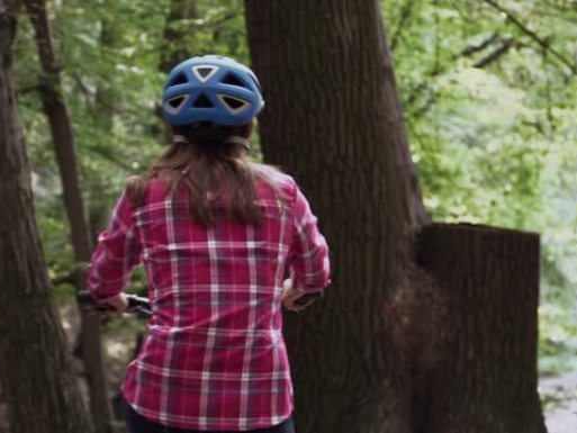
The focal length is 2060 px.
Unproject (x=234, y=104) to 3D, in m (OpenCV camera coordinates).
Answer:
(-0.15, -0.32, 5.89)

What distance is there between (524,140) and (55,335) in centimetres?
1641

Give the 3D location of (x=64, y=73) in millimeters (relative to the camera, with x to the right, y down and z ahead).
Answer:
(-2576, -1644, 23731)

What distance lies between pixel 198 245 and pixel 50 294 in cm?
723

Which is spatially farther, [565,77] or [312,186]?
[565,77]

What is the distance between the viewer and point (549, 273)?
1601 inches

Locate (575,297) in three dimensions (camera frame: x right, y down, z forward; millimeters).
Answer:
(5972, 1686, 43091)

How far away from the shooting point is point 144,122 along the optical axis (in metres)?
30.9

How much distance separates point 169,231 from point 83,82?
2219 cm

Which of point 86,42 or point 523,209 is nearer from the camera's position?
point 86,42

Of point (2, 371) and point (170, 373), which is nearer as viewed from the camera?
point (170, 373)

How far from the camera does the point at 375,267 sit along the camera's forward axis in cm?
1164

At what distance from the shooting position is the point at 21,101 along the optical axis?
74.9 feet

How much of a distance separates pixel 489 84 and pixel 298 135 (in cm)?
1755

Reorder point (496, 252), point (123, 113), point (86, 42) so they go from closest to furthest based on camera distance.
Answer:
1. point (496, 252)
2. point (86, 42)
3. point (123, 113)

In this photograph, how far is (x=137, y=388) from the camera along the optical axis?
581cm

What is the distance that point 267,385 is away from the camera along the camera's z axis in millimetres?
5773

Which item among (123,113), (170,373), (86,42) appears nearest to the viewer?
(170,373)

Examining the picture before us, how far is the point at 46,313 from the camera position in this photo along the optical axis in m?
12.7

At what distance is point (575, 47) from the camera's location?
24.1 metres

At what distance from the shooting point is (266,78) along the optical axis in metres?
11.9

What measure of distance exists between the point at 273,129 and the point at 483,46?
17.8 meters

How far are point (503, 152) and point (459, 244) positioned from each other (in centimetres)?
1857
